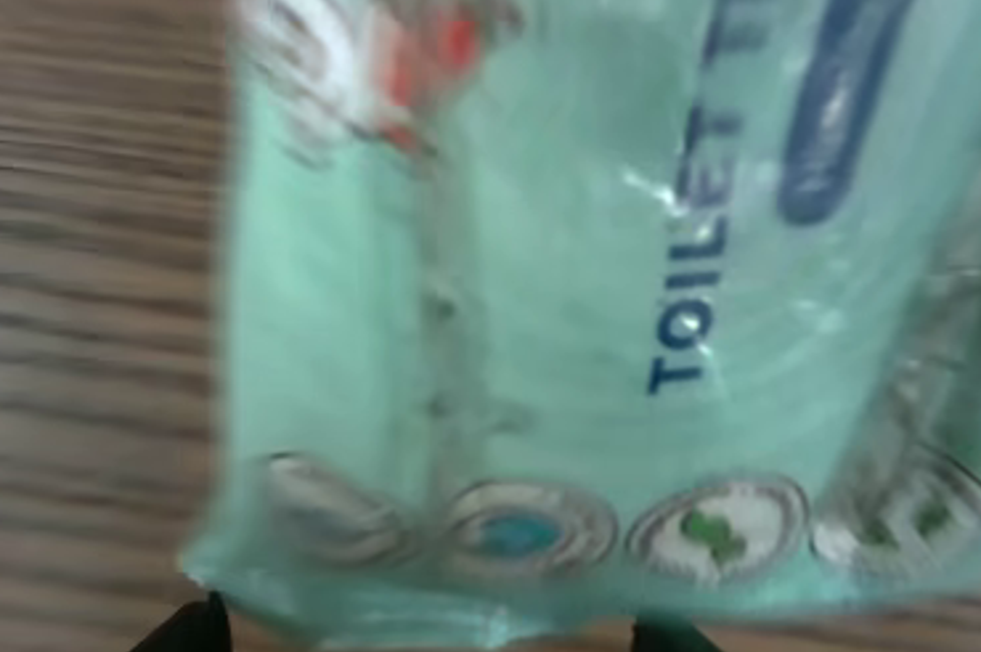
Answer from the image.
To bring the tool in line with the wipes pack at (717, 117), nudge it right.
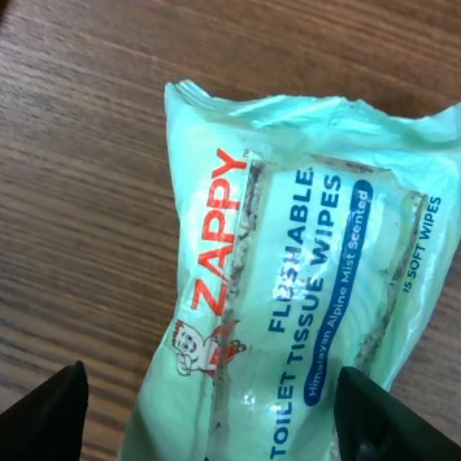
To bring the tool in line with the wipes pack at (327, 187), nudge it right.
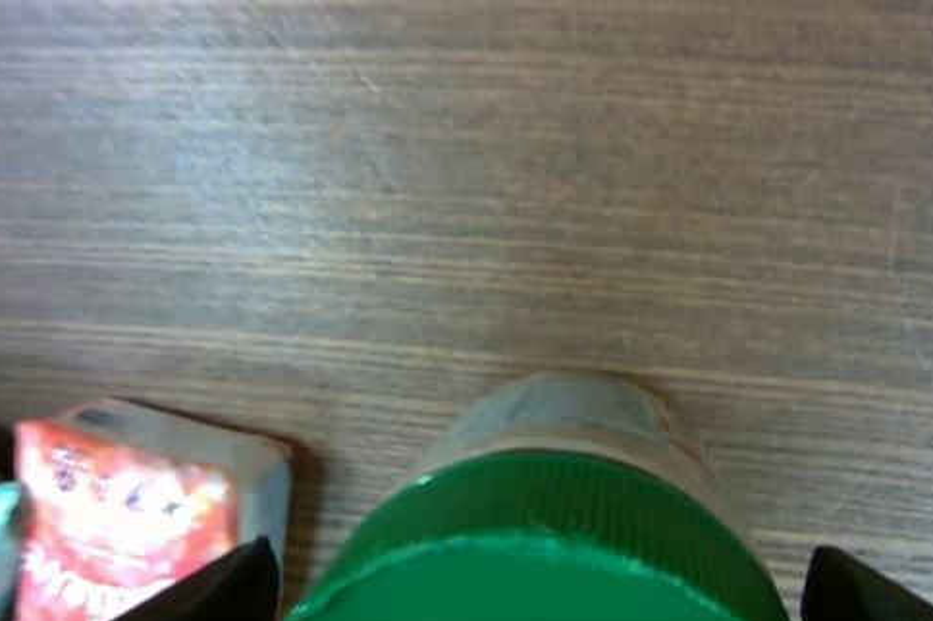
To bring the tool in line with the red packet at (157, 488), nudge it left.
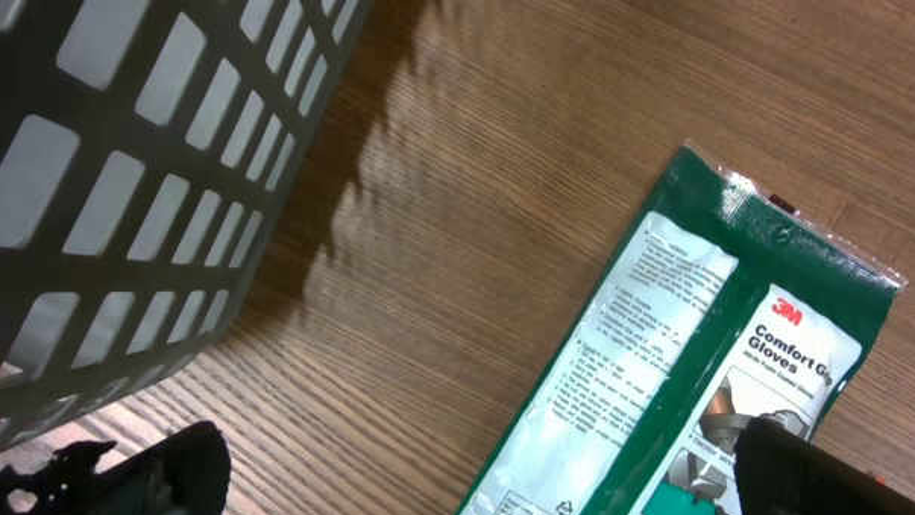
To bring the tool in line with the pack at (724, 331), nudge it right.
